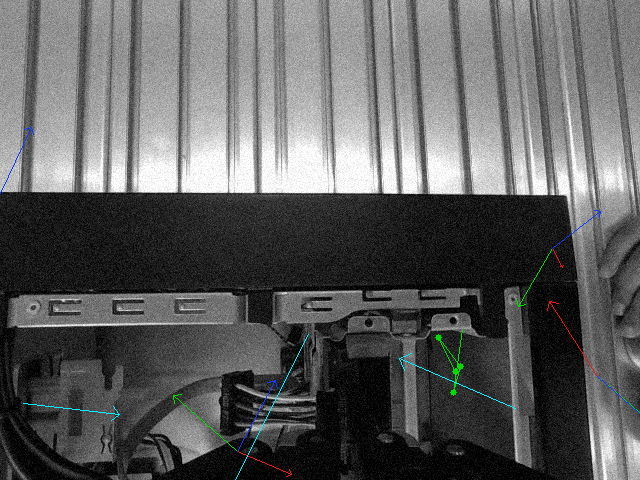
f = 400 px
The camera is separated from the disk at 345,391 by 16 centimeters.
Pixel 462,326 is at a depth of 16 centimeters.
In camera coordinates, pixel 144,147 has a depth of 32 centimeters.
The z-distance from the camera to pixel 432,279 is 15 centimeters.
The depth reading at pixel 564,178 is 35 centimeters.
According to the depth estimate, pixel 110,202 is 14 centimeters from the camera.
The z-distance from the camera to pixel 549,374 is 15 centimeters.
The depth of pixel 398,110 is 34 centimeters.
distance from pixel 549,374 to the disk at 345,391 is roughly 8 centimeters
